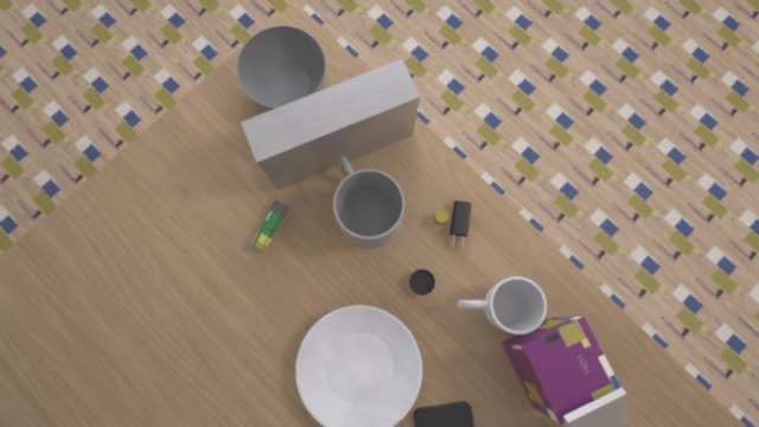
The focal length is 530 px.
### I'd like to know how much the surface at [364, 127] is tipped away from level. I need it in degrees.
90 degrees

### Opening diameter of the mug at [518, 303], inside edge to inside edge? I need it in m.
0.064 metres

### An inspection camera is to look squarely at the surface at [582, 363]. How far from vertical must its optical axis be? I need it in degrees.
0 degrees

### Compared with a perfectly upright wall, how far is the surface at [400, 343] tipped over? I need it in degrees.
56 degrees

